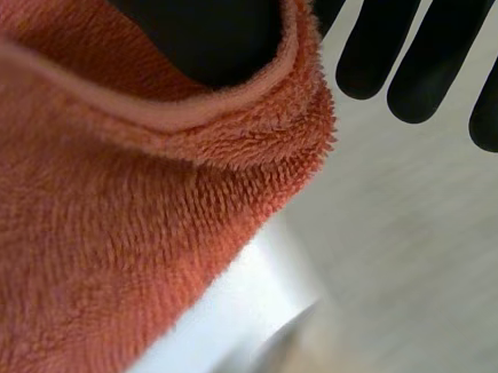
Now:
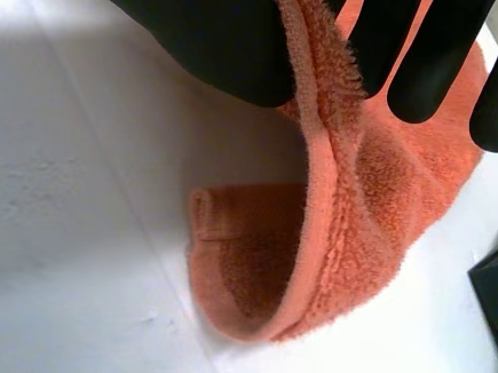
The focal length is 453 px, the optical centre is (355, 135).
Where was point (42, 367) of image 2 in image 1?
out of view
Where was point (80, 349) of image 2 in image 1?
out of view
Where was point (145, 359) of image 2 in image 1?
out of view
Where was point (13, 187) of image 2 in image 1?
out of view
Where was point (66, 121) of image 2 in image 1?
out of view
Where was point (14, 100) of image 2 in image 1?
out of view
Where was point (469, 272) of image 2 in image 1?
out of view
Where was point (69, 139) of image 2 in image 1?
out of view
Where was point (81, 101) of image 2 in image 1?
out of view
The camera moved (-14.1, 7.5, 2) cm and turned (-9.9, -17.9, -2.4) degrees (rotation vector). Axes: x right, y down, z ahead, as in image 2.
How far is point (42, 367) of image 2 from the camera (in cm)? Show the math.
Match in image 1: out of view, so can't triangulate
Estimated depth: about 9.4 cm
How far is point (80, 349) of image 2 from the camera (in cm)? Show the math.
Match in image 1: out of view, so can't triangulate
Estimated depth: about 10.0 cm
